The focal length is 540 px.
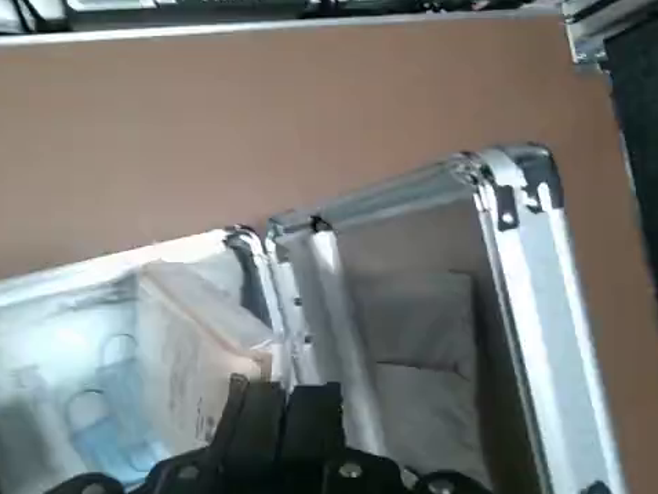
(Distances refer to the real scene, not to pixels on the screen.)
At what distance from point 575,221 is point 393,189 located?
0.43 m

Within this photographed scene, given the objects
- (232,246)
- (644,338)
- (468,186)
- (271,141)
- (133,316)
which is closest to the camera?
(468,186)

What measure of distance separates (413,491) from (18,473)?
0.24 m

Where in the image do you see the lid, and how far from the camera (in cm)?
(551, 324), 16.0 cm

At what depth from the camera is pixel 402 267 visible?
0.24 metres

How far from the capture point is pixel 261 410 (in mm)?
130

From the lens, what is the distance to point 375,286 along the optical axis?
0.881 ft

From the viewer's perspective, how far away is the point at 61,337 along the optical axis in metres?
0.27

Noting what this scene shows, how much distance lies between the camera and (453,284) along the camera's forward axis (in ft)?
0.70

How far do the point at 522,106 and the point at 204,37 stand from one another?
322 millimetres

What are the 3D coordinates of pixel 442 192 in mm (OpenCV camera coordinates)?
(38, -18, 180)

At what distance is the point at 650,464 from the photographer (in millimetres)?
584

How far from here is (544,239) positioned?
161 millimetres

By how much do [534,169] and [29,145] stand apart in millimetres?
332

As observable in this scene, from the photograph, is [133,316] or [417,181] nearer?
[417,181]

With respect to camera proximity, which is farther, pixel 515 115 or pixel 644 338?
pixel 644 338

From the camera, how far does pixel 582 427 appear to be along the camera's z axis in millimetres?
162

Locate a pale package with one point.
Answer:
(195, 356)

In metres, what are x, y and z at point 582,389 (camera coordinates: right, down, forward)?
(0.077, 0.044, 0.163)
